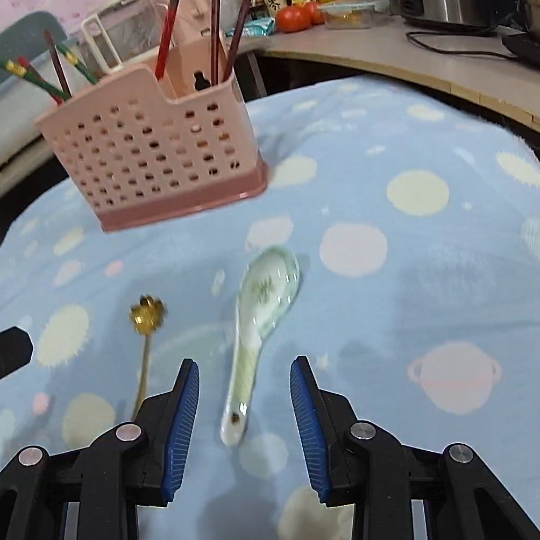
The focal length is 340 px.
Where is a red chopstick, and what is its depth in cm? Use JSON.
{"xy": [162, 64], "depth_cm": 24.1}
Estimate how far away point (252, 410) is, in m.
0.169
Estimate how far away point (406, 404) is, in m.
0.144
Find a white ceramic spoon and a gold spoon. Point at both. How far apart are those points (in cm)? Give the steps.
White ceramic spoon: at (270, 283), depth: about 20.4 cm
Gold spoon: at (148, 314), depth: about 22.5 cm
Gap in the image plane: about 8.5 cm
Depth gap = 22.5 - 20.4 = 2.1 cm
Distance = sqrt(gap in the image plane^2 + depth gap^2) = sqrt(8.5^2 + 2.1^2) = 8.8 cm
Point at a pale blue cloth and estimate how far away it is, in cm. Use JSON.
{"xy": [464, 307], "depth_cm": 16.4}
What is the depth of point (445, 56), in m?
0.355
